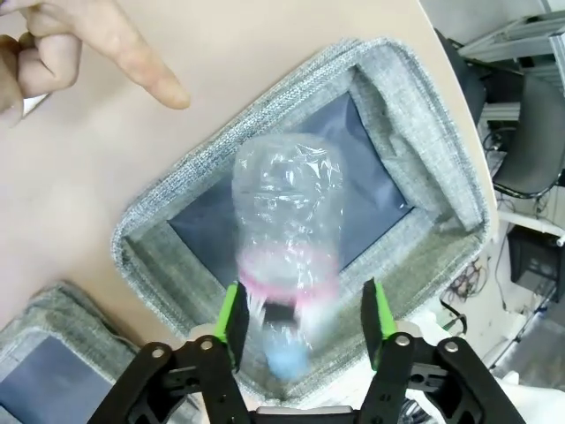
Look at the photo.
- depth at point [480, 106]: 103.4 centimetres
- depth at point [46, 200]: 23.3 centimetres
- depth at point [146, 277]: 22.4 centimetres
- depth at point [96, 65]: 22.3 centimetres
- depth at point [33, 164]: 22.2 centimetres
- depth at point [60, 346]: 25.4 centimetres
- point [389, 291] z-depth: 31.0 centimetres
